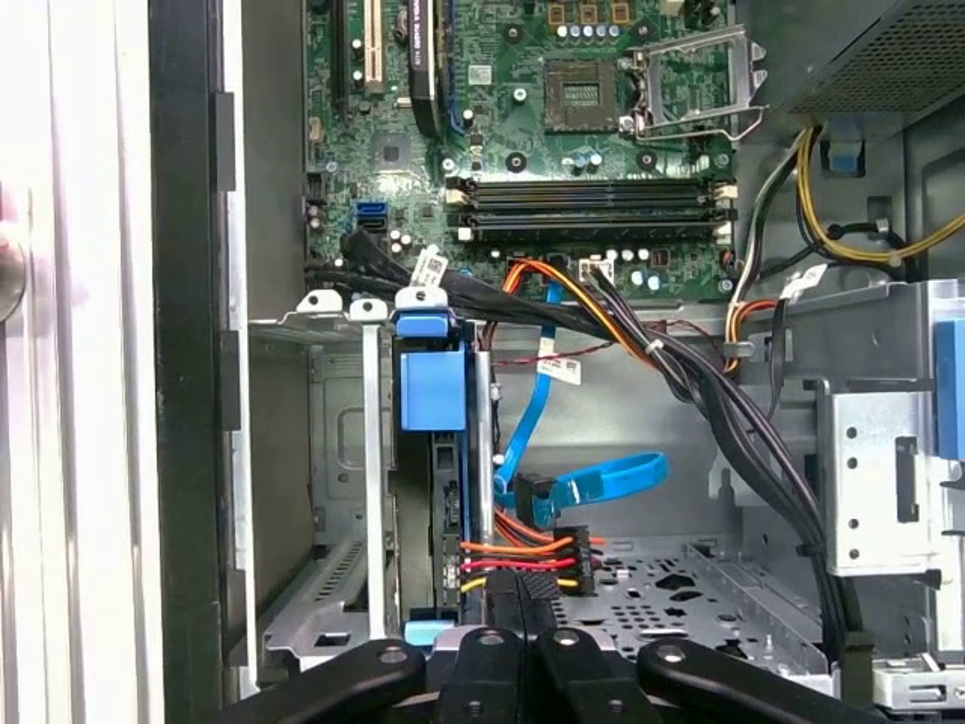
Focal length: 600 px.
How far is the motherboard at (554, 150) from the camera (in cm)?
34.2
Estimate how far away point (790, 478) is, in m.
0.239
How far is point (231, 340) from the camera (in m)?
0.189
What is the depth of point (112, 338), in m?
0.360
